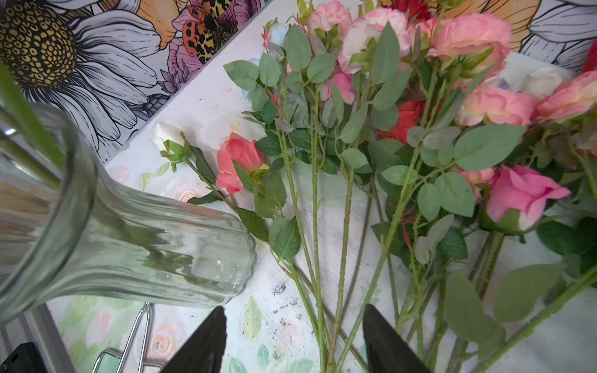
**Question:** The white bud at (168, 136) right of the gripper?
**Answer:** no

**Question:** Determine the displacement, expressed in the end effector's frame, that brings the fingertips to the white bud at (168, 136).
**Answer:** left by 0.187 m, up by 0.022 m, forward by 0.247 m

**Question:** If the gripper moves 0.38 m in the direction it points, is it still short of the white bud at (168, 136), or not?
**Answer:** no

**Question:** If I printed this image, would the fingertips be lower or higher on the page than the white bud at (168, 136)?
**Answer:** lower

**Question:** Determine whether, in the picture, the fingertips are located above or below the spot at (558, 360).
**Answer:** above

